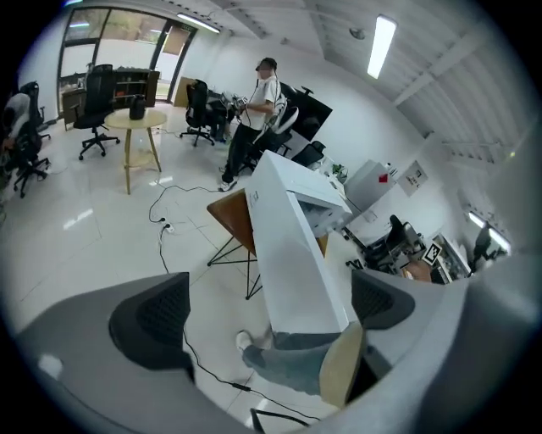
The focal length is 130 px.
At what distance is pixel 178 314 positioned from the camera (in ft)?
0.201

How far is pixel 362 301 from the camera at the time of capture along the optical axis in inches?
2.67

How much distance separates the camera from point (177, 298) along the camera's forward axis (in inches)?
2.47
